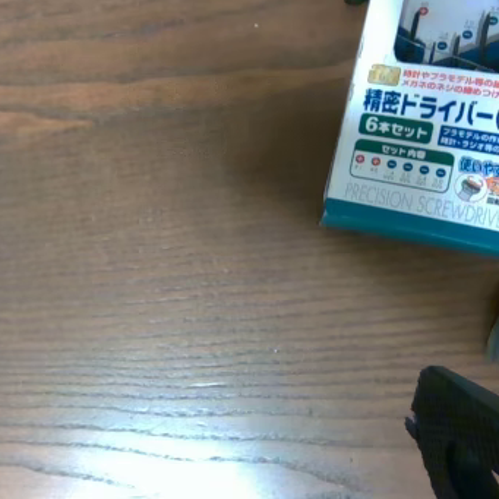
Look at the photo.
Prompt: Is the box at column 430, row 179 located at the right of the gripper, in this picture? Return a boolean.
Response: True

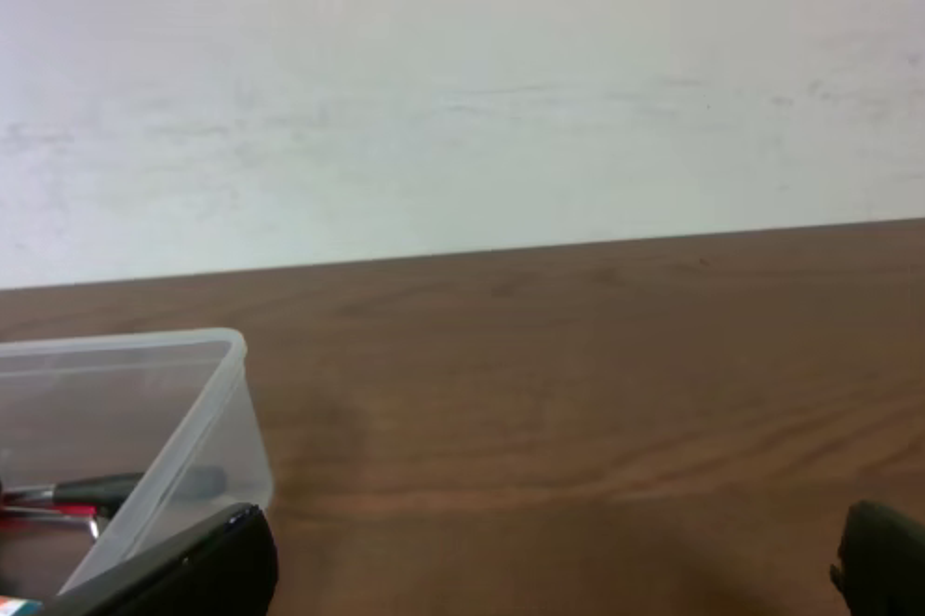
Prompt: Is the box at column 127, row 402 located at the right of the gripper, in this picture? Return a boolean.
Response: False

